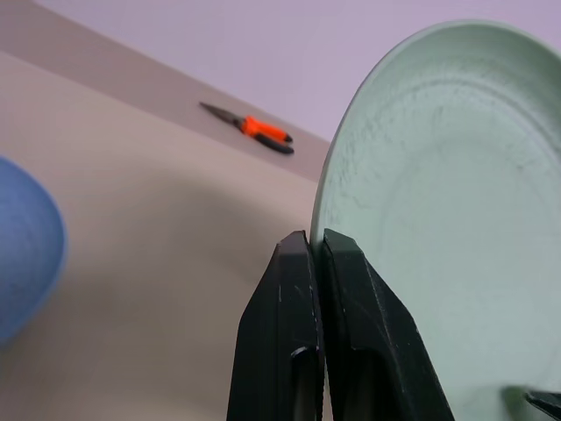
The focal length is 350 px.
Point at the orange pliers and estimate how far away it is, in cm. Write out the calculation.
Pixel: (267, 135)
Edges: (203, 102), (289, 145)
Span in pixels = sqrt((289 - 203)^2 + (145 - 102)^2) = 96 px
Actual span: about 15.4 cm
Distance from the camera = focal length * actual span / span in pixels = 350 * 15.4 / 96 = 56.1 cm
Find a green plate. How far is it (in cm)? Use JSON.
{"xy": [441, 177], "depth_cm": 14.3}
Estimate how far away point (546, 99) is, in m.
0.165
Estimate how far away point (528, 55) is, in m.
0.153
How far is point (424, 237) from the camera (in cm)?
13.4
